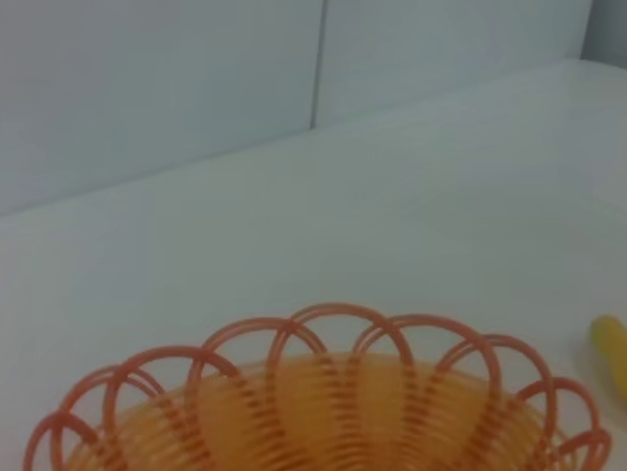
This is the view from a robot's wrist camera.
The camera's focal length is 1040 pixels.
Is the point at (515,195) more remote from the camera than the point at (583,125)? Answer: Nope
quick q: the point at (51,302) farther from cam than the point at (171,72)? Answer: Nope
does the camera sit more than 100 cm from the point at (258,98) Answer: Nope
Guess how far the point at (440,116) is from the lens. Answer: 73.2 cm
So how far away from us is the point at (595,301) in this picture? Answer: 49.0 cm
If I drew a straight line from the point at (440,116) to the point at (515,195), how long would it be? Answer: 14.2 cm
